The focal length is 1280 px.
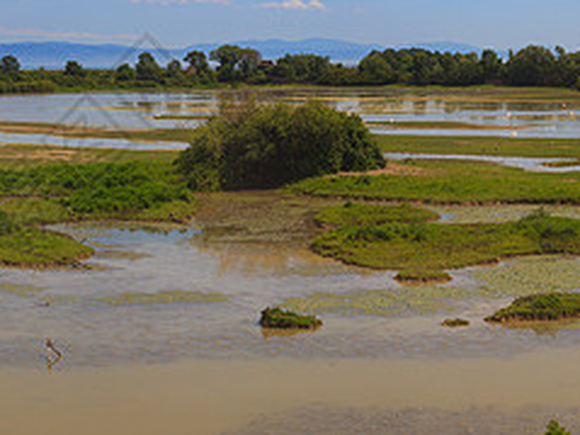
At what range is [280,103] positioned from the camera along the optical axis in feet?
139

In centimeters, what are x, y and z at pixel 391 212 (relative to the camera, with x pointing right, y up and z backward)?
(249, 13, -3330)

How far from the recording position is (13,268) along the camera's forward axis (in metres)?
25.8

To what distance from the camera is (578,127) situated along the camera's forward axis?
71.1 m

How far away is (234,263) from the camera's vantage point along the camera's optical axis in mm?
27329

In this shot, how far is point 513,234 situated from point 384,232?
9.36ft

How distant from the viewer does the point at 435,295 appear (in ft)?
79.3

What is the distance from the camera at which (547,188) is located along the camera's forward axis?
38.2 m

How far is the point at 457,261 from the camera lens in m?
27.2

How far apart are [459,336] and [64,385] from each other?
6.71 m

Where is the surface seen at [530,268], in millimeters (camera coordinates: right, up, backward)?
(4677, -1000, -26840)

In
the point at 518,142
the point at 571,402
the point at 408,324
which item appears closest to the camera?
the point at 571,402

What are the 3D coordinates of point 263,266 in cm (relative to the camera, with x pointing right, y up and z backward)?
(-58, -101, -2711)

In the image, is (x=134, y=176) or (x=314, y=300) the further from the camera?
(x=134, y=176)

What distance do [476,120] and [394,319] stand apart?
57.4 m

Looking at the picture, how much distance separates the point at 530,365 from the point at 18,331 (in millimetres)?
7782

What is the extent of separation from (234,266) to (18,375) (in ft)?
31.9

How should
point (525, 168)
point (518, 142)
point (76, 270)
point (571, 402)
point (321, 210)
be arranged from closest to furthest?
point (571, 402) < point (76, 270) < point (321, 210) < point (525, 168) < point (518, 142)

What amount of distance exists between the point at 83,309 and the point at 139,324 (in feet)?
4.71

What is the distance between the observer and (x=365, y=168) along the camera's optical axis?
4135 cm

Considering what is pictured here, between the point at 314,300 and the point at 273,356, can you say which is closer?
the point at 273,356

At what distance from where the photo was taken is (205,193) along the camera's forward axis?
1529 inches

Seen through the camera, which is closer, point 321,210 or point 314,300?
point 314,300
